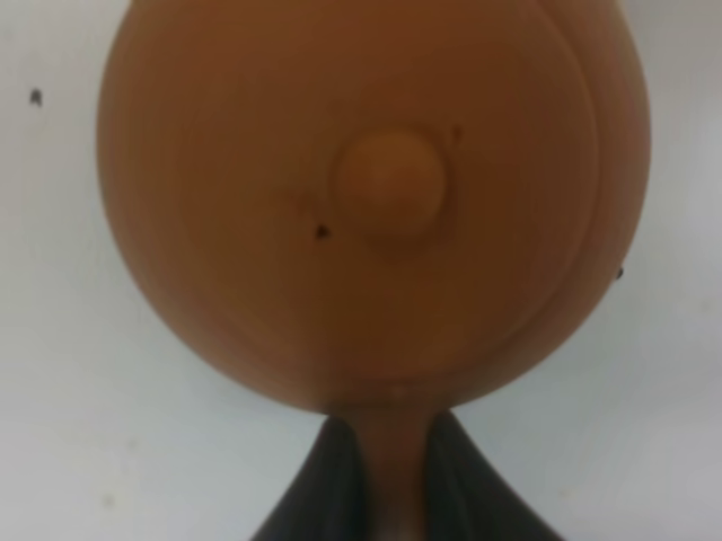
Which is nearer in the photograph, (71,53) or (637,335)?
(71,53)

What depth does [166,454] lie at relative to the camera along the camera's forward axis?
7.55 inches

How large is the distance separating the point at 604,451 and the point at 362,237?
104 mm

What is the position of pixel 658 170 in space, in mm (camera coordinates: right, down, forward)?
(74, -25, 174)

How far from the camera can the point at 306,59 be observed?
149 mm

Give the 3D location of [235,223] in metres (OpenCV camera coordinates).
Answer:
(-0.029, -0.011, 0.158)

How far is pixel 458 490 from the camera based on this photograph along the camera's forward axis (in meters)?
0.089

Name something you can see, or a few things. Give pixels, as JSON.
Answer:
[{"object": "loop handle", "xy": [392, 475]}, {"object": "teapot", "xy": [372, 203]}]

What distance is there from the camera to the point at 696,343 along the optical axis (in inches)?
7.67

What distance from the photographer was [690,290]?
0.188 meters

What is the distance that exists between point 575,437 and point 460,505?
0.129 m

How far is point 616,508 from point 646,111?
0.122 metres

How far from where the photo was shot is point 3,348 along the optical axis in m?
0.176

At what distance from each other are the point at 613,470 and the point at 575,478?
1.1 cm

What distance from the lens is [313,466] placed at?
97mm

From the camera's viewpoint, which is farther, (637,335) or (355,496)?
(637,335)

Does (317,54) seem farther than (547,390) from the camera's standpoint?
No

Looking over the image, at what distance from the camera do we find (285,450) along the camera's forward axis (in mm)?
195
